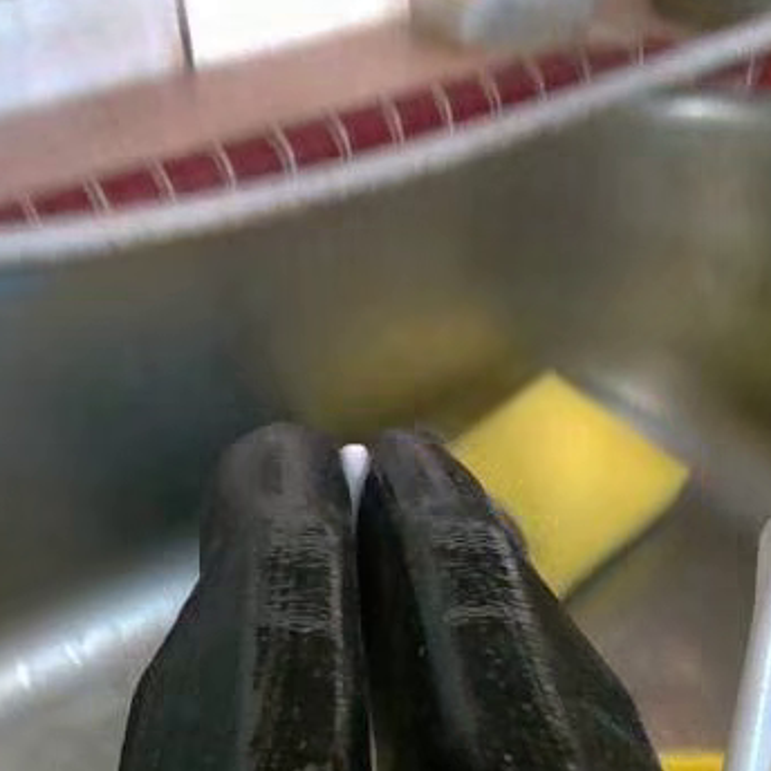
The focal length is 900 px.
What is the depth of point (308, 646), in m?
0.061
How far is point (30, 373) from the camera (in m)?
0.244
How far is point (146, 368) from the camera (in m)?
0.262
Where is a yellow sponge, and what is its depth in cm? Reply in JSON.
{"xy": [581, 485], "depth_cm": 32.5}
